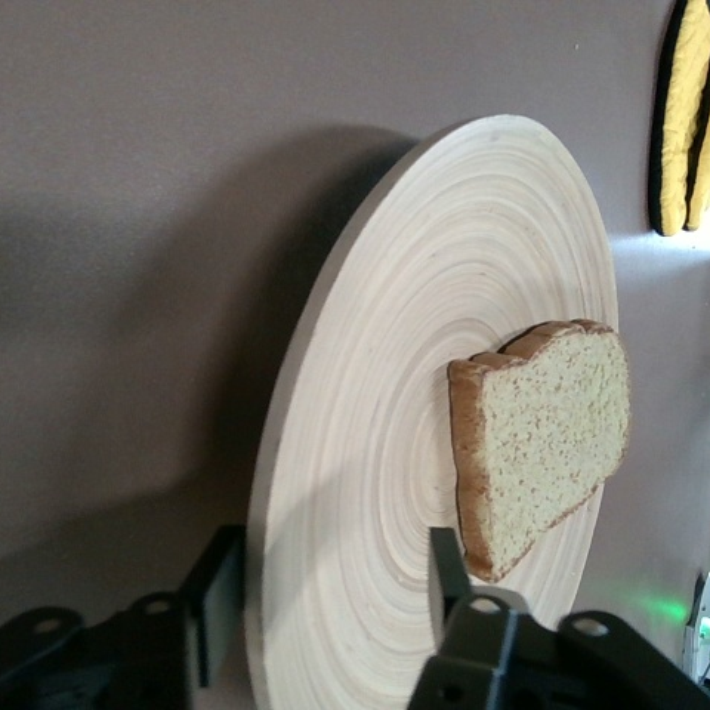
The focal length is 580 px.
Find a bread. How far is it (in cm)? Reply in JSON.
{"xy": [540, 407], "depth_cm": 29.2}
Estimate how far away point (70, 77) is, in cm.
14.5
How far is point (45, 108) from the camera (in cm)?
14.1
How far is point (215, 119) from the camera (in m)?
0.178
